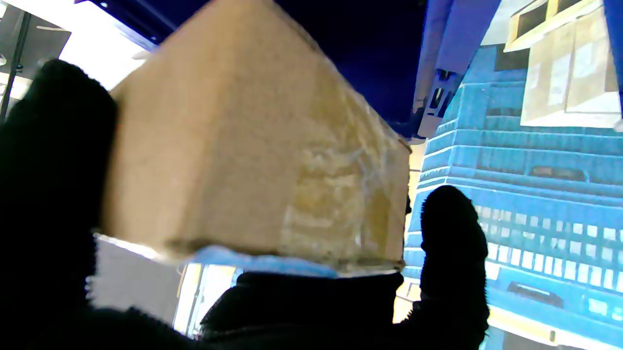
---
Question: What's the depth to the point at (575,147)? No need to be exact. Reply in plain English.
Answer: Somewhere near 9in.

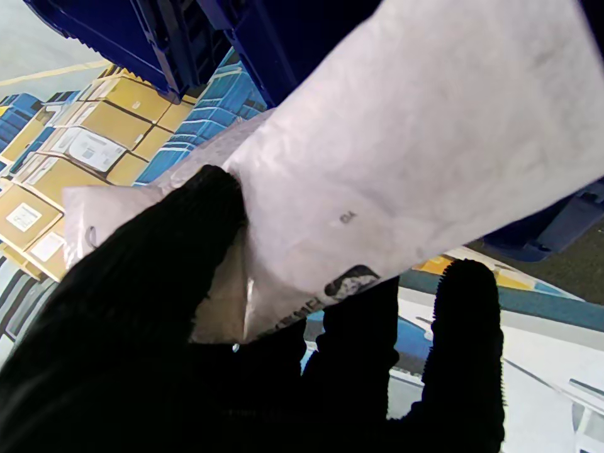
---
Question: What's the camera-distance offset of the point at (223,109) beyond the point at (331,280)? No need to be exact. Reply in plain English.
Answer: by 11in

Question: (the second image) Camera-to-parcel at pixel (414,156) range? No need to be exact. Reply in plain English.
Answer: Depth: 3in.

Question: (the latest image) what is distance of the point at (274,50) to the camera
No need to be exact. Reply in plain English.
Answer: 8in, roughly.

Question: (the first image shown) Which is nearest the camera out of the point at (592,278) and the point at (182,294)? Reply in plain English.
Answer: Pretty sure it's the point at (592,278).

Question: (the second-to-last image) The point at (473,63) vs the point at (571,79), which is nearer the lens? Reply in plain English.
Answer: The point at (571,79) is closer.

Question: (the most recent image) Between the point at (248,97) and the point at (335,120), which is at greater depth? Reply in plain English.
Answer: The point at (248,97), by depth.

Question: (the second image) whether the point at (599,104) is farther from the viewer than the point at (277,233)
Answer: No

